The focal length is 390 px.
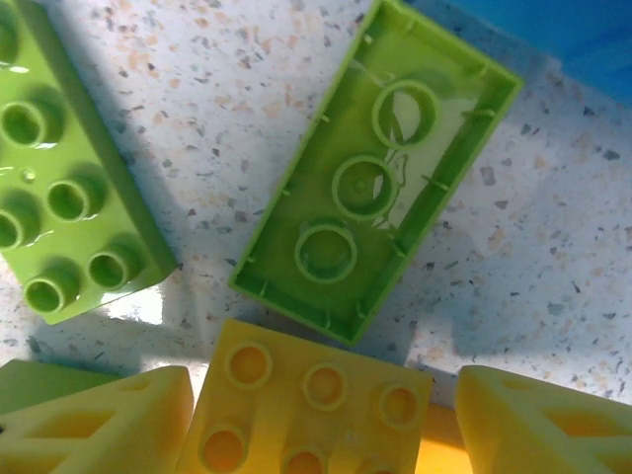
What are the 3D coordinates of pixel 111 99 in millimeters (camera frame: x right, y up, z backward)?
(-46, 31, -85)

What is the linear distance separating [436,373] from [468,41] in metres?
0.081

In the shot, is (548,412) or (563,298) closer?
(548,412)

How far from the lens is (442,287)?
0.097 m

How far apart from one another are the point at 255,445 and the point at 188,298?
39 mm

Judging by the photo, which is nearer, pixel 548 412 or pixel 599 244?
pixel 548 412

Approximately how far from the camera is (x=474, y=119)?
0.254 feet

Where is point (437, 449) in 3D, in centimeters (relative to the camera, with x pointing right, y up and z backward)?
(2.9, -5.1, -9.3)

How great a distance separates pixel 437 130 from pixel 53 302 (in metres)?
0.094

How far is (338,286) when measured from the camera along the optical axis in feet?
0.284

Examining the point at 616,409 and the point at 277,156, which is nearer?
the point at 616,409

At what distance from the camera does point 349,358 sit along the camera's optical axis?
3.35 inches

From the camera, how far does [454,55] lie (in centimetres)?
7.2

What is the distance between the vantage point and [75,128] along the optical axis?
78 millimetres

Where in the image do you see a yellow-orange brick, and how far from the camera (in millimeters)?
[305, 410], 84 millimeters

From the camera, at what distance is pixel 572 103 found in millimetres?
85

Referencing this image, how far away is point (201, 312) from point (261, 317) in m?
0.015

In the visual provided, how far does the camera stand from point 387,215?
0.274ft
